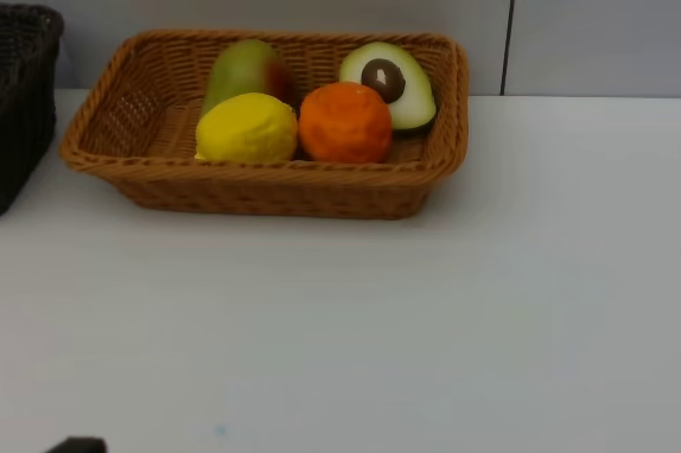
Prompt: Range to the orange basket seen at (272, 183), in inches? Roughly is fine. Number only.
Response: 20

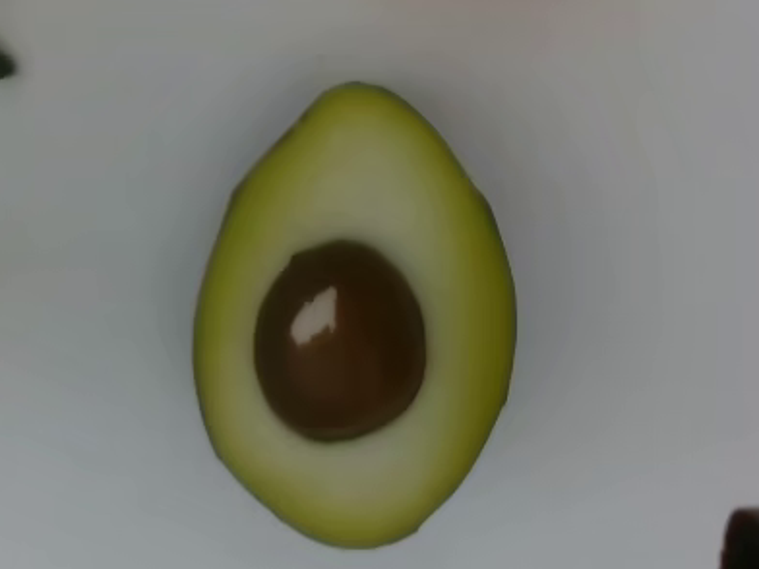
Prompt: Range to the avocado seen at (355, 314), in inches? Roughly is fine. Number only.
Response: 9

